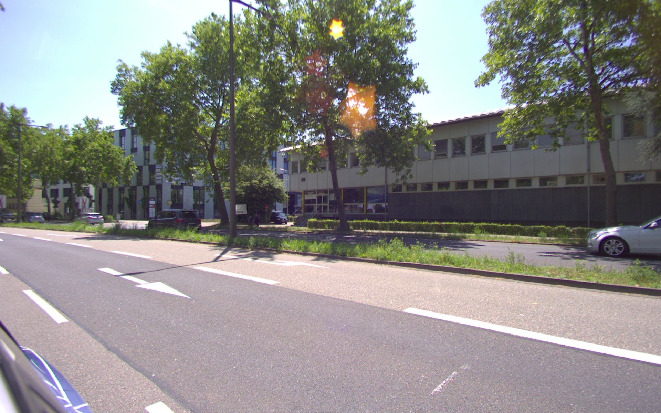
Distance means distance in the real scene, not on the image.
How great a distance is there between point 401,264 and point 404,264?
0.06 m

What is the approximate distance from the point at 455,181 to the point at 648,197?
11.4 meters

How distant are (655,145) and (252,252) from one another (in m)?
21.5

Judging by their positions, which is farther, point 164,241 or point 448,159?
point 448,159

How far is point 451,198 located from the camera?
93.1 feet

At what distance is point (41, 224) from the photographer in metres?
37.6

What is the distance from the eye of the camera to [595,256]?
34.2ft

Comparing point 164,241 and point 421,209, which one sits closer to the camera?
point 164,241

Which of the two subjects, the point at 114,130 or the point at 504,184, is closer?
the point at 504,184

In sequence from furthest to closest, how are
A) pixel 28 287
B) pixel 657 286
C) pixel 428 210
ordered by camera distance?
pixel 428 210 → pixel 28 287 → pixel 657 286

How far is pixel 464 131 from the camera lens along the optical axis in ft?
89.2

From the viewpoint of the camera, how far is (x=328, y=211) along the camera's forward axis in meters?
37.9

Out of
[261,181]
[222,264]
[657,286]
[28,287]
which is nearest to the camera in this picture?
[657,286]

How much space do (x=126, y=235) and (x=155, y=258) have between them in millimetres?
12661

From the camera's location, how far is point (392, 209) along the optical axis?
32.1 meters

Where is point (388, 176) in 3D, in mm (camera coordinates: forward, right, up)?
(31851, 5861, 2583)

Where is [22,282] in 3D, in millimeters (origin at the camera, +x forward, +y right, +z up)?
(7448, -6556, -1627)

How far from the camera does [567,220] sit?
22980mm

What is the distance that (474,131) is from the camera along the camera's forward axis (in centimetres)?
2669

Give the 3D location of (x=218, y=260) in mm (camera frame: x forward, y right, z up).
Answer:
(10505, -3258, -1634)

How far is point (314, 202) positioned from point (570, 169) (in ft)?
81.6

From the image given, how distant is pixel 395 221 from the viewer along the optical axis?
2610 cm

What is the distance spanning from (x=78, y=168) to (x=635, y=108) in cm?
6569
